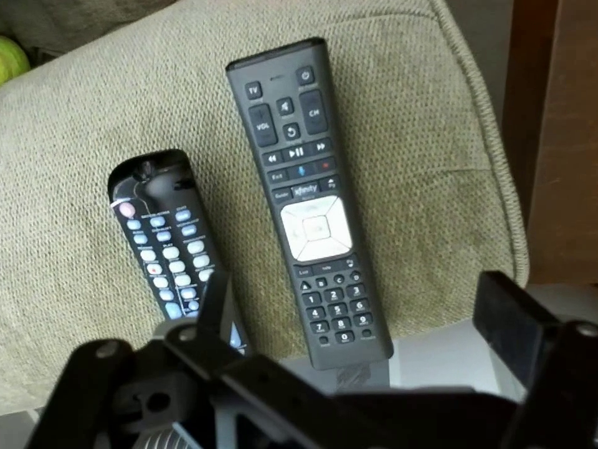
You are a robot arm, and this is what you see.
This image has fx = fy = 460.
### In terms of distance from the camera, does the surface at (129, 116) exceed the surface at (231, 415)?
yes

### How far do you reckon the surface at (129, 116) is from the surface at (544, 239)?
35.0 centimetres

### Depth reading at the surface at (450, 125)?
26.1 centimetres

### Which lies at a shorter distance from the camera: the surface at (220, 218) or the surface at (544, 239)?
the surface at (220, 218)

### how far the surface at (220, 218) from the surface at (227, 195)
1.5 centimetres

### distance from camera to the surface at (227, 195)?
27.1 centimetres

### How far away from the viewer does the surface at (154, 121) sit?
28.0 centimetres

